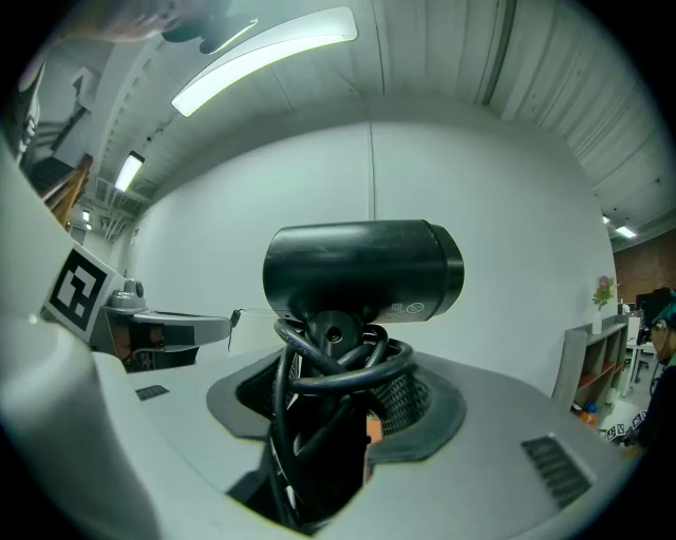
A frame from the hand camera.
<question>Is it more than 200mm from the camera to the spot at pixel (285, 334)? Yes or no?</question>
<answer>no</answer>
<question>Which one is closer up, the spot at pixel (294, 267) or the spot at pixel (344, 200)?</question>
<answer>The spot at pixel (294, 267) is closer.</answer>
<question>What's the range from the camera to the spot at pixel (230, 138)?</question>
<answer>1155mm, roughly.</answer>
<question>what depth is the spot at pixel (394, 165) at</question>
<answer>That's 666mm.</answer>
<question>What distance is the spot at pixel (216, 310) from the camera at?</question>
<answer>Depth: 747mm.</answer>
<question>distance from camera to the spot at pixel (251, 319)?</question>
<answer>Depth: 432mm.</answer>
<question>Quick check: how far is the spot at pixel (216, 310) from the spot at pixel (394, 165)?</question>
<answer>Looks like 1202mm.</answer>
